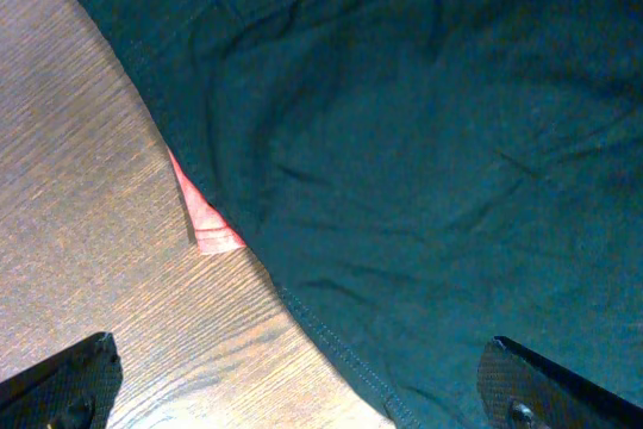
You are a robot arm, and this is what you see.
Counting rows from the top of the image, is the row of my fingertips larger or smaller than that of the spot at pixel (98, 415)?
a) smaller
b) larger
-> a) smaller
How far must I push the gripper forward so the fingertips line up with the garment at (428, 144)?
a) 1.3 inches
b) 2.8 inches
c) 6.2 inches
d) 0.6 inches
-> c) 6.2 inches
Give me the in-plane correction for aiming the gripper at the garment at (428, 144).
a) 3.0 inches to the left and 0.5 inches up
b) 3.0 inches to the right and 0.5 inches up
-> b) 3.0 inches to the right and 0.5 inches up
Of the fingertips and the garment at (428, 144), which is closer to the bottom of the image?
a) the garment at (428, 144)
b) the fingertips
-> b) the fingertips
